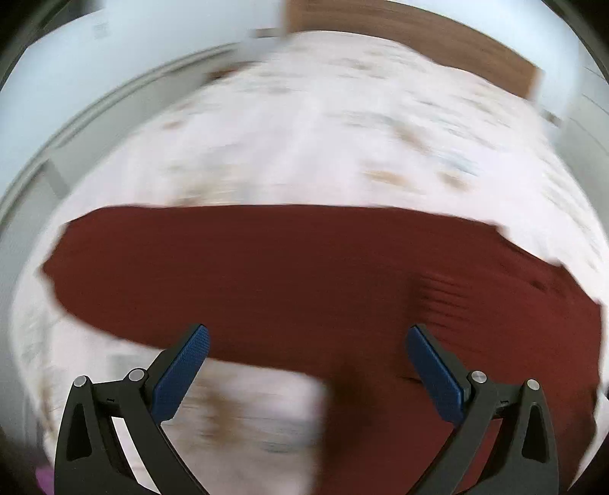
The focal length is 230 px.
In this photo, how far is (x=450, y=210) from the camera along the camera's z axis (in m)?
0.33

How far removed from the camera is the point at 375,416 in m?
0.15

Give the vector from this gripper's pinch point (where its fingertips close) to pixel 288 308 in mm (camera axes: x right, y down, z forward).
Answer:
(-15, 9, 64)

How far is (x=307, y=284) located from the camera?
0.21 metres

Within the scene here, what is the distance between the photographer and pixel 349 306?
198mm

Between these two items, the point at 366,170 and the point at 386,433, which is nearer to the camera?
the point at 386,433

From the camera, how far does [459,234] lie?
262 millimetres

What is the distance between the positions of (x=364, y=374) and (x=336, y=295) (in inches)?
2.88

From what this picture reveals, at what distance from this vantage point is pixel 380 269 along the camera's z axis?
222 millimetres

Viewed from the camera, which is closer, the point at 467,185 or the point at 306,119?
the point at 467,185

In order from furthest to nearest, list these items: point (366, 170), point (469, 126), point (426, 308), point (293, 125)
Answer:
1. point (469, 126)
2. point (293, 125)
3. point (366, 170)
4. point (426, 308)

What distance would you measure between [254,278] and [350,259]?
92mm

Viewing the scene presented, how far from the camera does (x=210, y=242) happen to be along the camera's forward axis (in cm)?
22.6

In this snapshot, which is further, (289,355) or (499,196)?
(499,196)

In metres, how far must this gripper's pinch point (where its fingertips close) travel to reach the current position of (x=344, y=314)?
0.07

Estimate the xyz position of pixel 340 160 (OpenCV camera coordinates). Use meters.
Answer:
(0.056, -0.165, 0.376)

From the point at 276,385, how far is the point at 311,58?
1233 millimetres

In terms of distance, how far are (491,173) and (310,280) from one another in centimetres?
54.2

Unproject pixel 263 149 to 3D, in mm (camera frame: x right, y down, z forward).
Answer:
(-76, -189, 377)

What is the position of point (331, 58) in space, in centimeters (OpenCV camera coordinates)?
(11.5, -94.8, 81.8)

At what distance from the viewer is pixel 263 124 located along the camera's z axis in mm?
438

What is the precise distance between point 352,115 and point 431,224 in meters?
0.38

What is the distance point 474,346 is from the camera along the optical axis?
179 mm

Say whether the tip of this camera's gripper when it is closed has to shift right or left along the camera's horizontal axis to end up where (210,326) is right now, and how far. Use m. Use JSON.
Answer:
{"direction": "left", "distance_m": 0.082}

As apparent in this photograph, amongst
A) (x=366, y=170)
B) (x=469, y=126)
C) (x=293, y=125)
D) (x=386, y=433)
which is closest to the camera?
(x=386, y=433)

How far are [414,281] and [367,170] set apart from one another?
0.742 ft

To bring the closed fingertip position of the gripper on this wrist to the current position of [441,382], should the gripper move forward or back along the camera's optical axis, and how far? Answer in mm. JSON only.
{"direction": "back", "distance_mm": 59}
